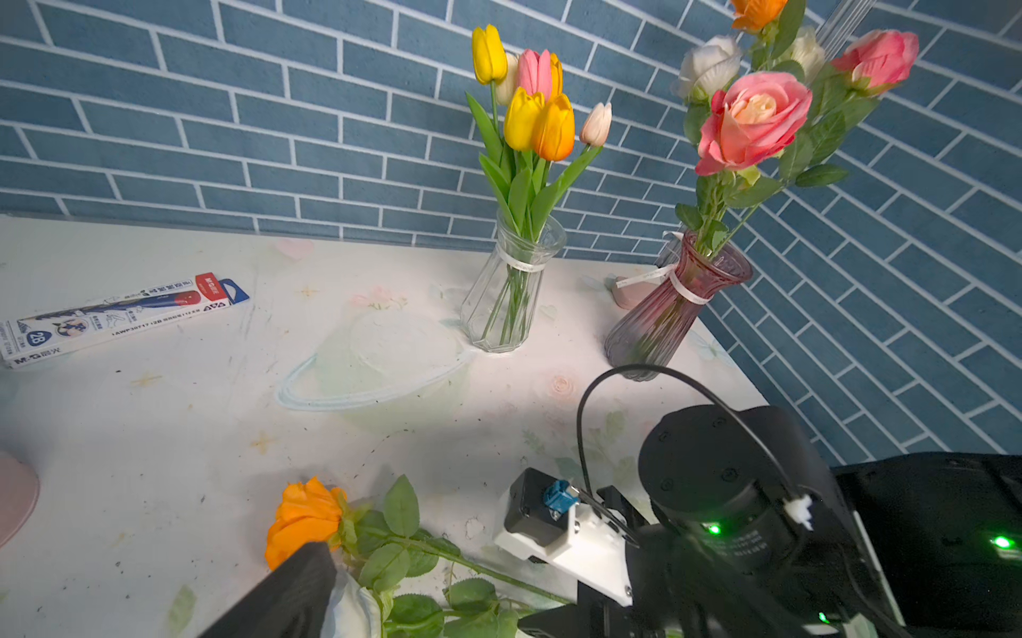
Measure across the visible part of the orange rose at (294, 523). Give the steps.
Real span ≈ 4.5 cm
Edge pixels: (275, 516), (330, 537)
Apparent span = √((330 - 275)² + (537 - 516)²) = 59 px
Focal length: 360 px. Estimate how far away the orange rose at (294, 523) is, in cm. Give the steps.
Depth = focal length · real span / apparent span = 360 · 4.5 / 59 = 27.5 cm
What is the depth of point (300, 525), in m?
0.276
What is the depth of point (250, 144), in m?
0.474
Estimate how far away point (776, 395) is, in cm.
71.2
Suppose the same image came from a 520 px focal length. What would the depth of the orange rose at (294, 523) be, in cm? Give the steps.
Depth = focal length · real span / apparent span = 520 · 4.5 / 59 = 39.7 cm
